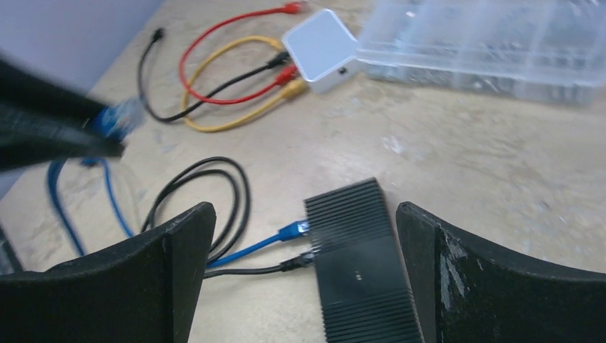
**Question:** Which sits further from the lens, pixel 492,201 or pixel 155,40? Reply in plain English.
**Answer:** Checking pixel 155,40 against pixel 492,201, the farther from the camera turns out to be pixel 155,40.

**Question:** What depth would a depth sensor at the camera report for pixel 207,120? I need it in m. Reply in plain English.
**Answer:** From the viewpoint of this photo, pixel 207,120 is 0.418 metres away.

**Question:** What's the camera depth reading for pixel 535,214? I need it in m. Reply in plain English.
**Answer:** In this image, the depth of pixel 535,214 is roughly 0.222 metres.

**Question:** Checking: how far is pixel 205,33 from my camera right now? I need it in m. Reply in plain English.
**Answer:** The camera is separated from pixel 205,33 by 0.506 metres.

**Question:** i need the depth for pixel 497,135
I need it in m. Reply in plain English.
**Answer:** From the viewpoint of this photo, pixel 497,135 is 0.257 metres away.

